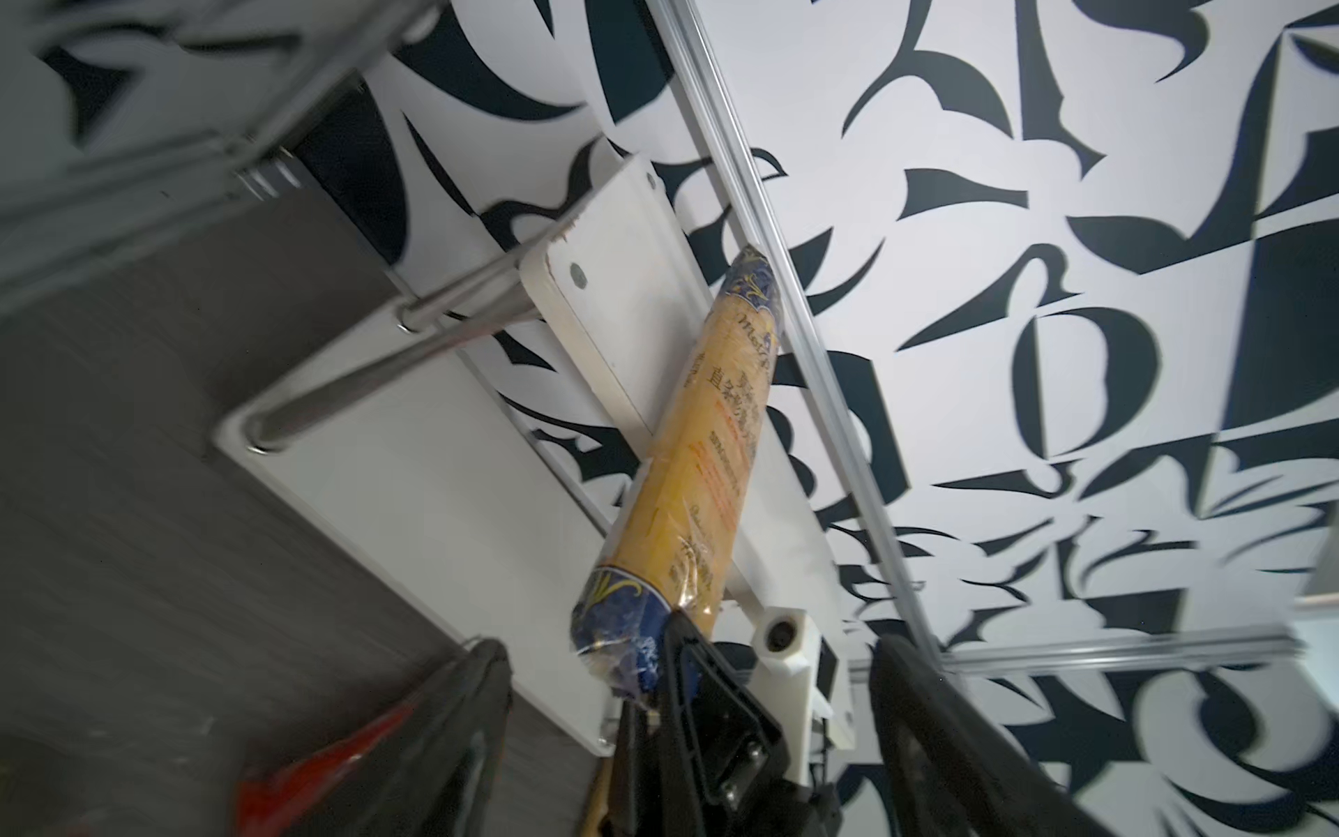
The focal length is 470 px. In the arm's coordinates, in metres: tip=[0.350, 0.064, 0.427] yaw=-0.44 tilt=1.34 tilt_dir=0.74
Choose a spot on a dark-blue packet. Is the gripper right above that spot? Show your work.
Dark-blue packet: at (703, 448)
Spot straight below the gripper: (50, 756)
Error right in the image ≈ 0.087 m
Error up in the image ≈ 0.108 m
Image right, in the arm's axes = (cos(yaw), sin(yaw)) = (cos(-0.44), sin(-0.44)) = (0.905, -0.426)
Image up, in the arm's axes = (-sin(yaw), cos(yaw)) = (0.426, 0.905)
Move = error right * image right + error up * image up = 0.087 * (0.905, -0.426) + 0.108 * (0.426, 0.905) = (0.125, 0.061) m
Target = tip + move = (0.350, 0.064) + (0.125, 0.061) = (0.475, 0.125) m
Distance to move = sqrt(0.125^2 + 0.061^2) = 0.139 m
Lined up (within 0.02 m)? 0.139 >= 0.02, so no
